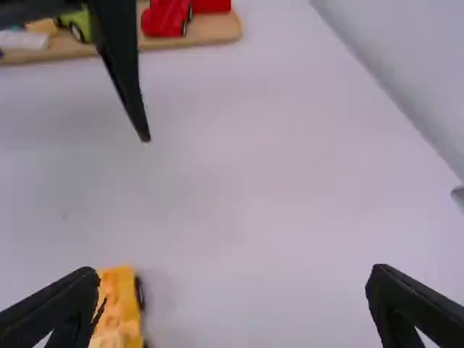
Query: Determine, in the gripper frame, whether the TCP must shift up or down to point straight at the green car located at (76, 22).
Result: Up.
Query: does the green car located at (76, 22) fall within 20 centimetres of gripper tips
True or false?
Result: False.
